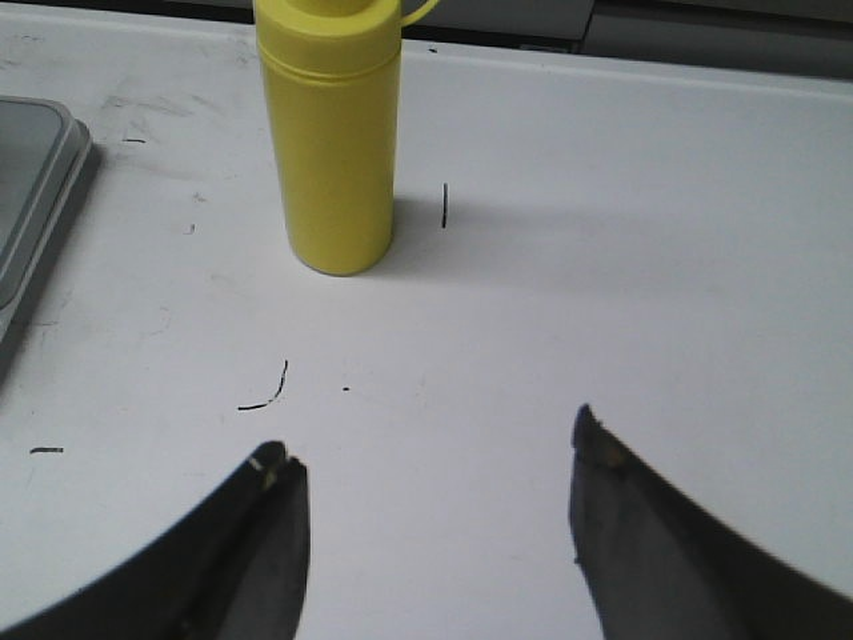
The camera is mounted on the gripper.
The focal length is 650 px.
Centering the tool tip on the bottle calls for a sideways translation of 0.041 m to the left.
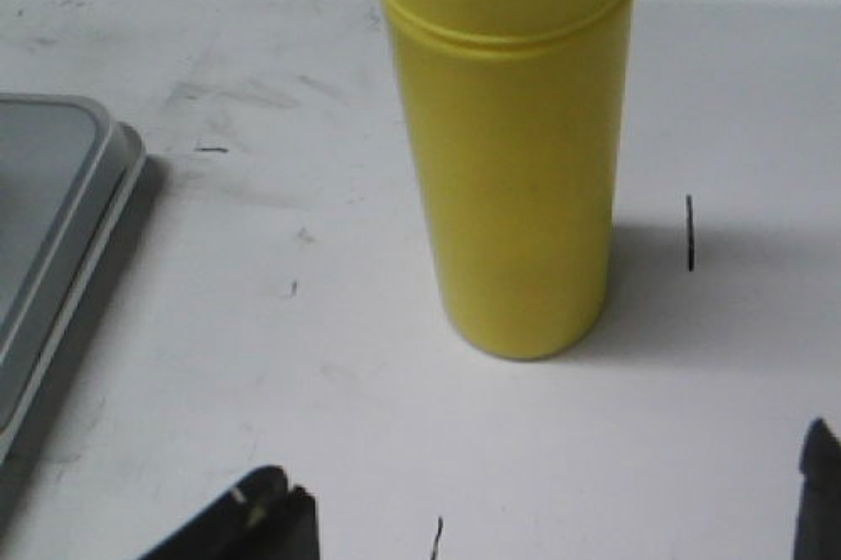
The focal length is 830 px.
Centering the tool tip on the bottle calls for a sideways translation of 0.009 m to the left.
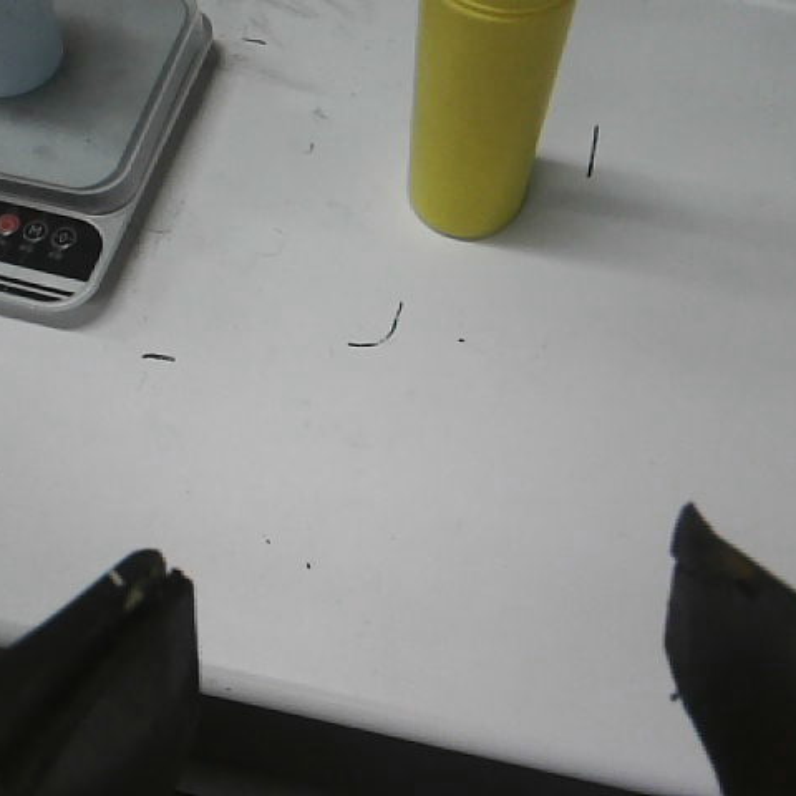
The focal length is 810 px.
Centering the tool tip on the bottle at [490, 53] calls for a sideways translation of 0.028 m to the right.
